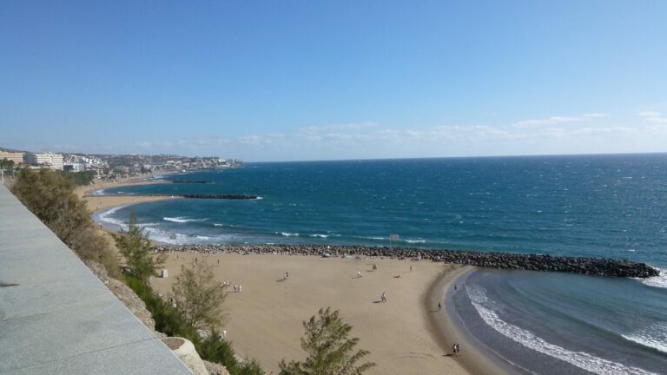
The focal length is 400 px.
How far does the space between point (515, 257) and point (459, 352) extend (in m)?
23.2

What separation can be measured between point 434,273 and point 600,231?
3169 centimetres

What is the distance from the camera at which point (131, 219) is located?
28.2 meters

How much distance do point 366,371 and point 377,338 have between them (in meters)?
4.17

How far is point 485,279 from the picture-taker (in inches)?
1422

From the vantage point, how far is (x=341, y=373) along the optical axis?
12.0 m

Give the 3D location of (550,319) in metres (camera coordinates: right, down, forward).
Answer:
(14.40, 8.74, 26.91)

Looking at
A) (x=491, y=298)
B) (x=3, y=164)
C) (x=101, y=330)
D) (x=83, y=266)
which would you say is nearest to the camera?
(x=101, y=330)

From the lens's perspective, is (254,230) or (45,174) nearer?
(45,174)

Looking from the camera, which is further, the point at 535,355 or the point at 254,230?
the point at 254,230

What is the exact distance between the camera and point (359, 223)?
6388cm

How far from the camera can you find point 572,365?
67.8ft

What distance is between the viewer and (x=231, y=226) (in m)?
63.1

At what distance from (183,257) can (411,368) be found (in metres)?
29.3

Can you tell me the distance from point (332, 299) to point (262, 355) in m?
10.3

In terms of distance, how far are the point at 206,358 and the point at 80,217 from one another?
14799 millimetres

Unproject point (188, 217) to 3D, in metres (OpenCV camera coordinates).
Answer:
(-25.76, 5.34, 72.12)

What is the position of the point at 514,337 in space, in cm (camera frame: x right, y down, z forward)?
(1086, 898, 2428)

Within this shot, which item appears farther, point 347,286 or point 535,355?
point 347,286

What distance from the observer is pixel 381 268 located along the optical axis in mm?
39844

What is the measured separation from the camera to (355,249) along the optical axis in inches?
1864

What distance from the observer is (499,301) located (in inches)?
1208

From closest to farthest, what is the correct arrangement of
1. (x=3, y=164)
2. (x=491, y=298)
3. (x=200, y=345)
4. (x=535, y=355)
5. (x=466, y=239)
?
(x=200, y=345) → (x=535, y=355) → (x=491, y=298) → (x=466, y=239) → (x=3, y=164)
